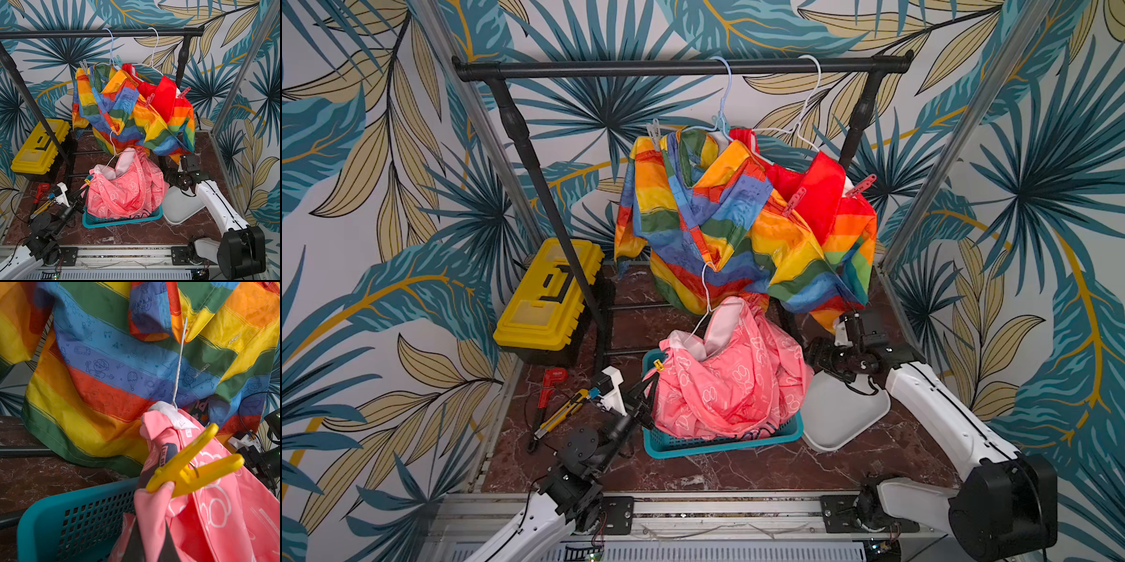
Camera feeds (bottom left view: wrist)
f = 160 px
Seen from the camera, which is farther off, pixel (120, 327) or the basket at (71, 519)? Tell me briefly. Of pixel (120, 327) and the basket at (71, 519), the one sitting further away is pixel (120, 327).
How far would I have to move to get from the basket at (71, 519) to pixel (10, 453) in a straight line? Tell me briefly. The Euclidean distance from the basket at (71, 519) to pixel (10, 453) measures 22 centimeters.
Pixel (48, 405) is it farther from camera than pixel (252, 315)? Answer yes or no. yes
